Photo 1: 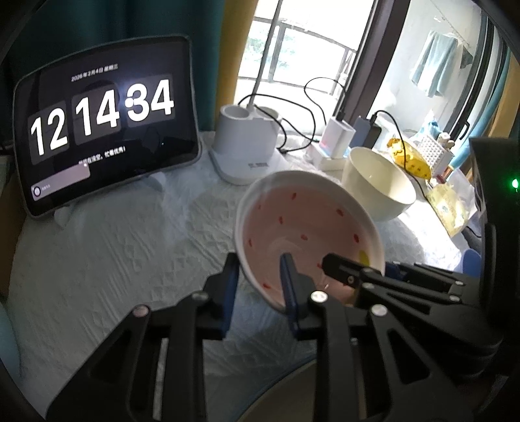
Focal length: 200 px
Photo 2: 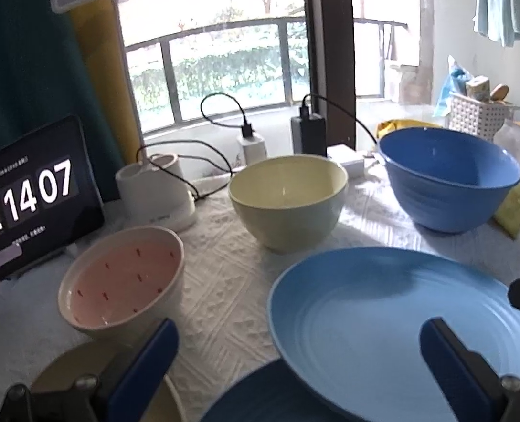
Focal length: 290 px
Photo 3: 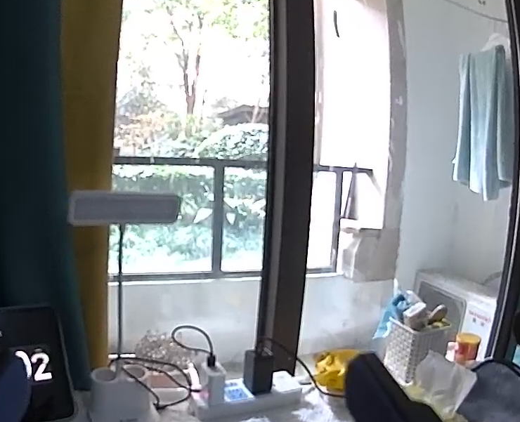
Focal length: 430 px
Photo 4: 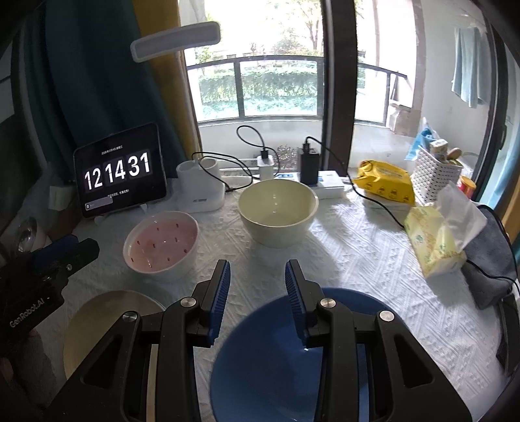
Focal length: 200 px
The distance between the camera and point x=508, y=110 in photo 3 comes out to 66.3 inches.
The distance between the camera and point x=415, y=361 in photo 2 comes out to 5.8 inches.
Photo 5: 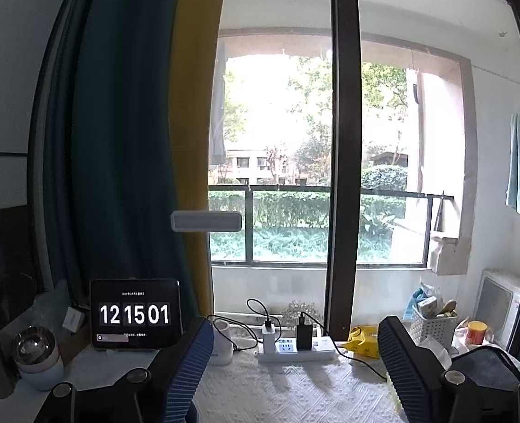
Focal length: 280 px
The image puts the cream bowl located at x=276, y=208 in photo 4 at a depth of 13.5 inches.
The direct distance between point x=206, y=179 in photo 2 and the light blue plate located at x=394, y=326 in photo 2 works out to 13.5 inches.
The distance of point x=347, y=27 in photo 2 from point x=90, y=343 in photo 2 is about 22.5 inches.
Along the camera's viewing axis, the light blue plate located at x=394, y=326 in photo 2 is 6.9 inches out.
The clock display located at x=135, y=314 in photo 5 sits 24.4 inches from the camera.
